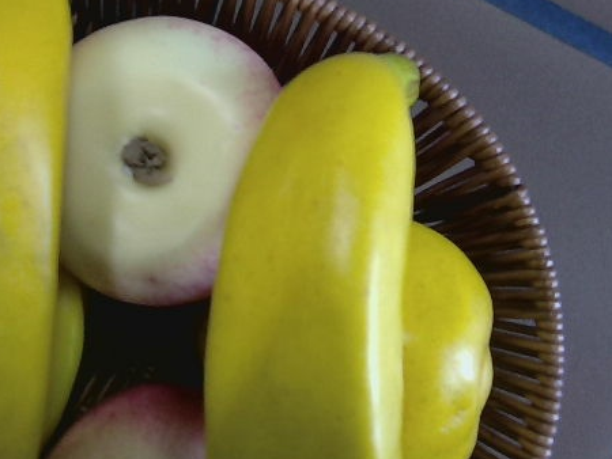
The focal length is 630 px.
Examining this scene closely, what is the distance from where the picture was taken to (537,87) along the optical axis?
0.734 ft

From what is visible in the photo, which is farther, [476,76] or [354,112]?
[476,76]

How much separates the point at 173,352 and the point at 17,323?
10.2 cm

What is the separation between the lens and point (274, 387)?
0.117 m

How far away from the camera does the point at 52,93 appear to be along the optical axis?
0.123 m

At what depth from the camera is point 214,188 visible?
14.9 centimetres

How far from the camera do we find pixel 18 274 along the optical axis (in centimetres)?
11.7

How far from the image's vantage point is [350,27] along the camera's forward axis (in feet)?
0.581

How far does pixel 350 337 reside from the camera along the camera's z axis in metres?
0.115

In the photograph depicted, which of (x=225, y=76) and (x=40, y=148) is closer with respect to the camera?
(x=40, y=148)

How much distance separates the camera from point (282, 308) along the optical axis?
0.116 m

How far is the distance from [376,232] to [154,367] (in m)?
0.126

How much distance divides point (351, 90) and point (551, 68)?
0.119 m

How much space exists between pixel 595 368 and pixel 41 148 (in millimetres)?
201

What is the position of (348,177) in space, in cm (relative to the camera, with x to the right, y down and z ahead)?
(0.8, -1.0, 12.1)

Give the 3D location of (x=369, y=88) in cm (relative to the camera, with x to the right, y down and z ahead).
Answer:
(1.3, -3.0, 13.5)

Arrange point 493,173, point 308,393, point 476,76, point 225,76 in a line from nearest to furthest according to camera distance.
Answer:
1. point 308,393
2. point 225,76
3. point 493,173
4. point 476,76

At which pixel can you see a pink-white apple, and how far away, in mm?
[155,159], 148 mm
